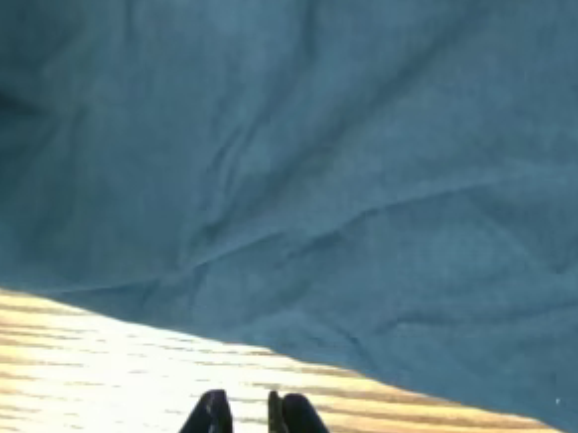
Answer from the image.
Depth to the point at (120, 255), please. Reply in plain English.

Close to 25.7 centimeters.

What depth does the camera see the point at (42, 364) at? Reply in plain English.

I'd estimate 29.3 centimeters.

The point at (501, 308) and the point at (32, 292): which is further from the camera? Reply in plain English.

The more distant is the point at (32, 292).

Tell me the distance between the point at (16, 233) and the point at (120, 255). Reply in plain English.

That's roughly 4.8 centimeters.

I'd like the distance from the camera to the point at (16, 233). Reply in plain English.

I'd estimate 26.5 centimeters.

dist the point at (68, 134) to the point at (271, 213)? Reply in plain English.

It comes to 8.9 centimeters.

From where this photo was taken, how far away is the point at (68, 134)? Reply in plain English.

Somewhere near 25.2 centimeters.

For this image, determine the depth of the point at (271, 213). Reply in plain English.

Its depth is about 23.7 centimeters.

